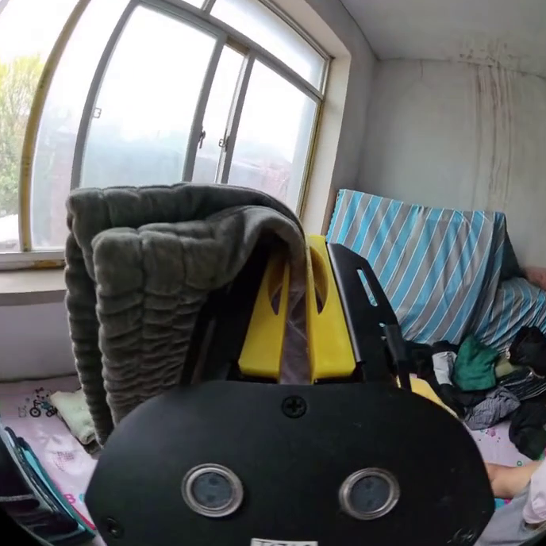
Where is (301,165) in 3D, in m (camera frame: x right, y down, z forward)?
(0.274, -1.034, 1.987)

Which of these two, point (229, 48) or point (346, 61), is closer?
point (229, 48)

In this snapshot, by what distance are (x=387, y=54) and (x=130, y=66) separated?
2.848 meters

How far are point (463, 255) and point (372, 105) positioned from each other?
2047mm

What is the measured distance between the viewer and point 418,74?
1533 millimetres

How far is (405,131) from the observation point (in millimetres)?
1825

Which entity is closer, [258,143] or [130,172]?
[130,172]

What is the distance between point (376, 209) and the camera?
1618 millimetres

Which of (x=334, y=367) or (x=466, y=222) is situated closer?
(x=334, y=367)

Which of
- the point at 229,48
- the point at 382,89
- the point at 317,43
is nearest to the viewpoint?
the point at 229,48

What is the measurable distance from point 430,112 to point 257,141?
6.347ft

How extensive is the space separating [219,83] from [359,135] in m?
1.615

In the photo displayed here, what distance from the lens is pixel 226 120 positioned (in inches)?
51.01

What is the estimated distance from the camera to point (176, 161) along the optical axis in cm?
120.5

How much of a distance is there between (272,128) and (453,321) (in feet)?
6.716

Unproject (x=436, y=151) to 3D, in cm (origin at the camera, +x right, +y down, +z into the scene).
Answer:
(167.1, -118.1, 167.3)

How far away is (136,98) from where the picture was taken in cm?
86.8

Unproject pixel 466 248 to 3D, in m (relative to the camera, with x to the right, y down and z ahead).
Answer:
(1.314, -0.114, 1.170)

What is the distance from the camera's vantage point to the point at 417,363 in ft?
4.360

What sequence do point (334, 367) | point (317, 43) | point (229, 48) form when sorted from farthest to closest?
point (317, 43)
point (229, 48)
point (334, 367)

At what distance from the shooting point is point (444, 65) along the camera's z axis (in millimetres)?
1294

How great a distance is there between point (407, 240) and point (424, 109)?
5.351 ft

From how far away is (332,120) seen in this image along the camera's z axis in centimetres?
179.8
